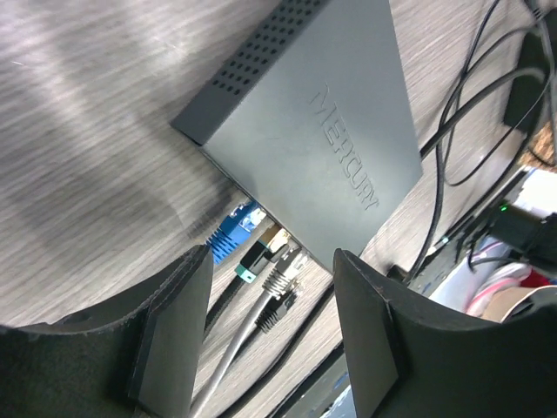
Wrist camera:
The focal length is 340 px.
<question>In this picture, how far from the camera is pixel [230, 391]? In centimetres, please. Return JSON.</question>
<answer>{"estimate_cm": 26.9}</answer>
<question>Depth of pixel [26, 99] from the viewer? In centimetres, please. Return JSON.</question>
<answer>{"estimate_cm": 9.9}</answer>
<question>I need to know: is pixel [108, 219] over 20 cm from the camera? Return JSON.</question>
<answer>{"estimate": false}</answer>
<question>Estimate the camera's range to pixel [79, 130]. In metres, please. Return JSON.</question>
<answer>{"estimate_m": 0.112}</answer>
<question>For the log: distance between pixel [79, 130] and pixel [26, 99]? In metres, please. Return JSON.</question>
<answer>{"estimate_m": 0.016}</answer>
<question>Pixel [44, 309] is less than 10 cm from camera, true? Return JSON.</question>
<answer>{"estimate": false}</answer>
